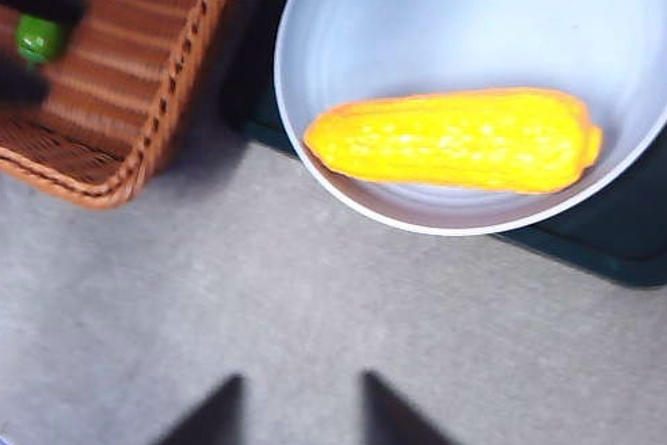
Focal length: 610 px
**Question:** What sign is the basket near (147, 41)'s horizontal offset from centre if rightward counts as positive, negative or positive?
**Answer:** negative

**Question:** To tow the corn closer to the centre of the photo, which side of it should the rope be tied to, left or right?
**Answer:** left

